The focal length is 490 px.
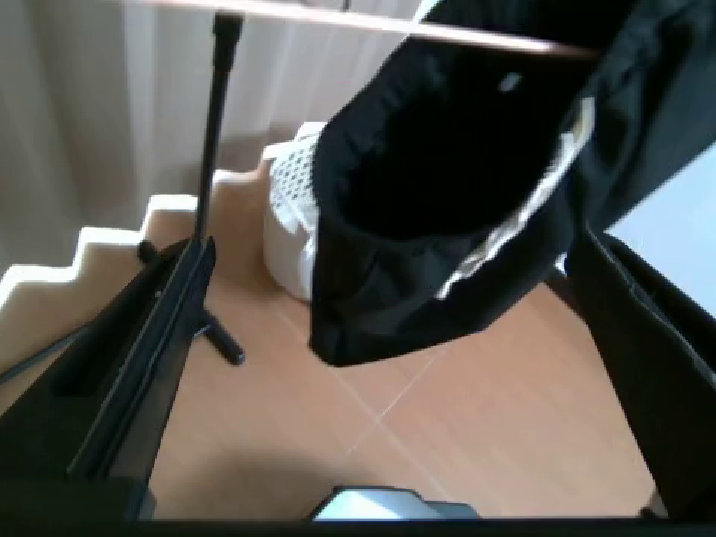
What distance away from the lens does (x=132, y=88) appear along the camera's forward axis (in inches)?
32.74

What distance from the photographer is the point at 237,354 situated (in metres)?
1.167

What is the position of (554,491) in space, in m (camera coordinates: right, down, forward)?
(0.500, 0.570, 1.234)

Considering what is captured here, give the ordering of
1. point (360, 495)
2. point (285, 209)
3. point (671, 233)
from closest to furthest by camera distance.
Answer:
1. point (360, 495)
2. point (285, 209)
3. point (671, 233)

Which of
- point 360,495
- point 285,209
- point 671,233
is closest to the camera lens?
point 360,495

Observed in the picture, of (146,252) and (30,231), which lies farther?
(146,252)

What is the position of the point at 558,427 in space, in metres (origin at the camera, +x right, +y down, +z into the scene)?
(0.555, 0.441, 1.343)

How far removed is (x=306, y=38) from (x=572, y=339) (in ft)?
3.865

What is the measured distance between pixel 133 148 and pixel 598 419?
1.390 meters

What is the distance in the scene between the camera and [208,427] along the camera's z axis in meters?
1.096

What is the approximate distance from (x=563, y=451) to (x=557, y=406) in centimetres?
12.6

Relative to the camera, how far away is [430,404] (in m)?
1.274

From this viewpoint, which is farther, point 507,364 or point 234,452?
point 507,364

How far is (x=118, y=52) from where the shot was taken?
75.7 centimetres

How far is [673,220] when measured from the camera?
52.41 inches

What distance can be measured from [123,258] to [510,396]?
1098 mm

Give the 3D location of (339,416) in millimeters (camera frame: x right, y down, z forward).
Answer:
(-47, 364, 1187)

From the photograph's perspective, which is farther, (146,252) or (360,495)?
(146,252)

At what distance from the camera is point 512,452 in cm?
126.3

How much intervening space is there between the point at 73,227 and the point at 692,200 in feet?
4.969

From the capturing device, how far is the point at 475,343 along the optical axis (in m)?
1.430

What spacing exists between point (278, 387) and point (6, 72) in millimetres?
819

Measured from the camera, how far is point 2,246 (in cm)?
91.6
